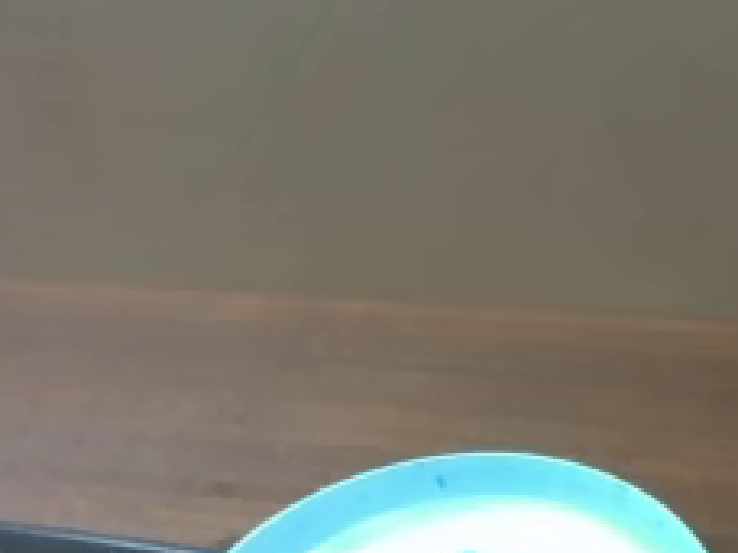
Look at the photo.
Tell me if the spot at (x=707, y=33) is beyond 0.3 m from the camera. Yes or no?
yes
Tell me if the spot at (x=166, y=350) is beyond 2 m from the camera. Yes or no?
no
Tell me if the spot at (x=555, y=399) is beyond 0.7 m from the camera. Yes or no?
no
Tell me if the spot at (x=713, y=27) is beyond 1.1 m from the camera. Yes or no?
no
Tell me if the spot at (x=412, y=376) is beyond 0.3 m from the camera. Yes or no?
yes
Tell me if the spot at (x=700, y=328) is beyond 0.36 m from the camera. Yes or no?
yes
